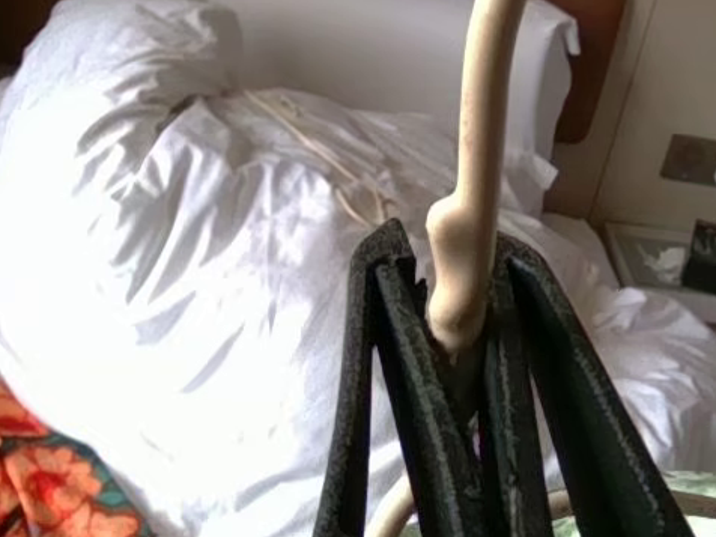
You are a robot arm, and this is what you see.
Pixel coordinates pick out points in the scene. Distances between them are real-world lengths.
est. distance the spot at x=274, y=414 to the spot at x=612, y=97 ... 40.9 in
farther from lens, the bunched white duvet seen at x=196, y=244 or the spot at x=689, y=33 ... the spot at x=689, y=33
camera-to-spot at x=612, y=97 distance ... 67.6 in
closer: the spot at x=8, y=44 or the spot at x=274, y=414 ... the spot at x=274, y=414
